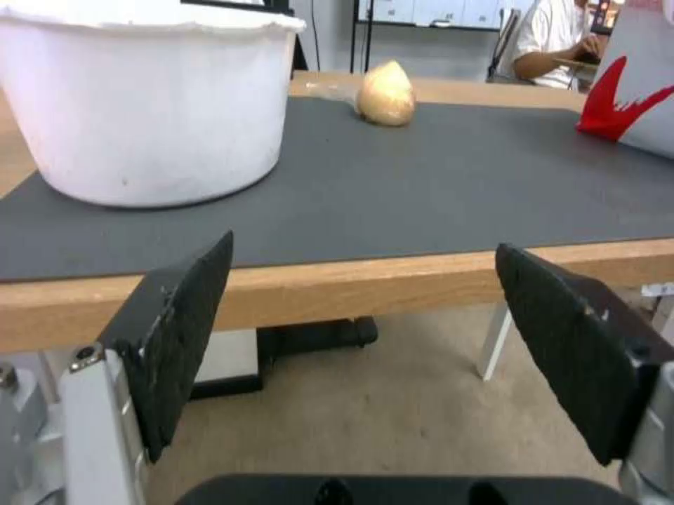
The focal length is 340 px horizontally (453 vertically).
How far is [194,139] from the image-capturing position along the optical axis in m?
0.237

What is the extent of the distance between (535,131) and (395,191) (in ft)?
1.136

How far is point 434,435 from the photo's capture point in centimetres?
106.6

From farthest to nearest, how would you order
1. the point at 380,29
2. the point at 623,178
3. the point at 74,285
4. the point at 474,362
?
the point at 380,29 → the point at 474,362 → the point at 623,178 → the point at 74,285

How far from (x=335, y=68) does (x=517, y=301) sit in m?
3.194

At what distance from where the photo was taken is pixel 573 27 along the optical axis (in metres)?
1.948

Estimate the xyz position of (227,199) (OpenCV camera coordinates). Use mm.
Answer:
(-88, -33, 274)

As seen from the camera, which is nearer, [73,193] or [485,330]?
[73,193]

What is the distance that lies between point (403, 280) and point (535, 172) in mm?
251

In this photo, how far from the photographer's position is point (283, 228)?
251 mm

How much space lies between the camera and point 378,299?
23.3 cm

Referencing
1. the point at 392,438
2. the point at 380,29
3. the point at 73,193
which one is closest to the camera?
the point at 73,193

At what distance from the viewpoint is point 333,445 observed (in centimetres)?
101.3

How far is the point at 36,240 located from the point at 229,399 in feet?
3.170

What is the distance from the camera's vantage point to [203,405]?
107.3cm

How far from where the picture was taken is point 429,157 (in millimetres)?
389

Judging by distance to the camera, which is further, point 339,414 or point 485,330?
point 485,330

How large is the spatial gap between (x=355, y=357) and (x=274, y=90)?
3.514ft

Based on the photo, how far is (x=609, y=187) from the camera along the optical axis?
370 millimetres

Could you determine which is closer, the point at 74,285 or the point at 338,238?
the point at 74,285

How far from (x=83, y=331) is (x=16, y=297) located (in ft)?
0.112

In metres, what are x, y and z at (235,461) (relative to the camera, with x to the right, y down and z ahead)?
(-0.285, 0.438, 0.956)

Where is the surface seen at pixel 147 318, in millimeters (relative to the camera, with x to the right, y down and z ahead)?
(-47, 12, 85)
